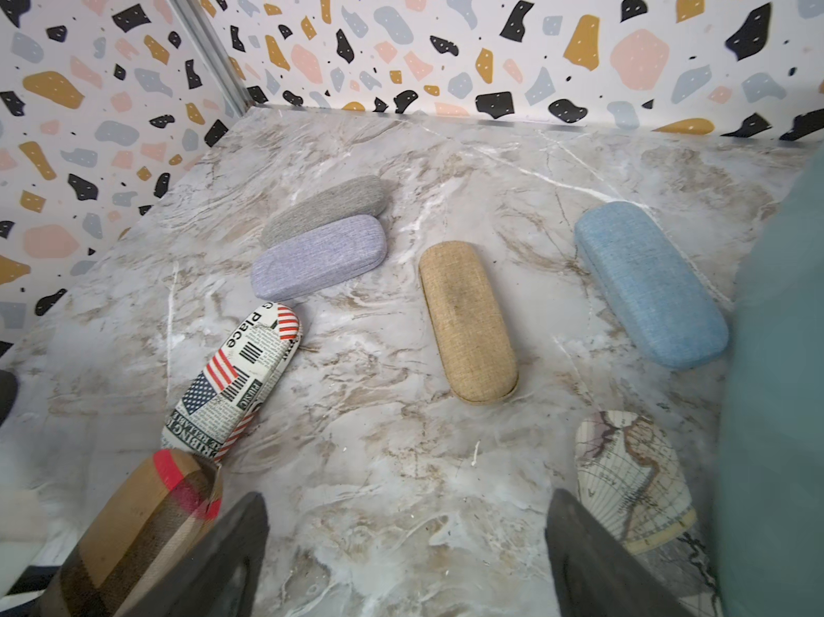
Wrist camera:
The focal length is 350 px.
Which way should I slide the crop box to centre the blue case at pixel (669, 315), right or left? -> right
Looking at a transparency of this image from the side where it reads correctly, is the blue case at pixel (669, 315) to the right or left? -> right
